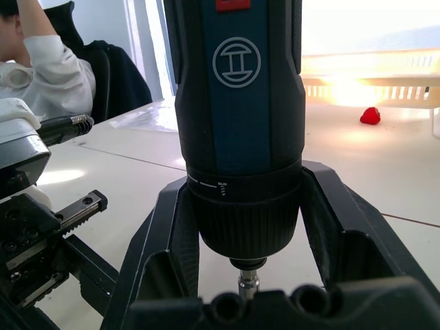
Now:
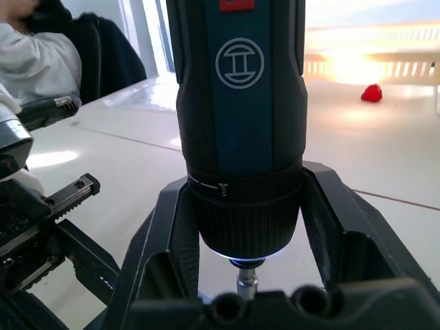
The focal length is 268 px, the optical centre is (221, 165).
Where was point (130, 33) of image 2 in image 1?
[137, 59]
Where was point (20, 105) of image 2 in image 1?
[40, 121]
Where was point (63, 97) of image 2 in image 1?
[79, 115]
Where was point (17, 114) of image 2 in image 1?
[37, 130]
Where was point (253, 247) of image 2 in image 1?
on the gripper
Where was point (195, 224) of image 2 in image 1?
on the gripper
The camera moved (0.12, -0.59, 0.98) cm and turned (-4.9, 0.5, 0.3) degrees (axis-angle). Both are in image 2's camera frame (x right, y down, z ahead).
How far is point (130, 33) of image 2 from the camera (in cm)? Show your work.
In image 1: (137, 59)
Lens distortion: small
Corrected for the turn = (137, 59) rotated by (4.9, -0.5, -0.3) degrees = (130, 32)
Parallax in y = 32 - 33 = -1 px, too small to triangulate
Estimated depth ≈ 102.7 cm
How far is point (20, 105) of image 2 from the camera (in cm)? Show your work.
In image 1: (40, 121)
Lens distortion: too large to triangulate
Estimated depth ≈ 13.1 cm
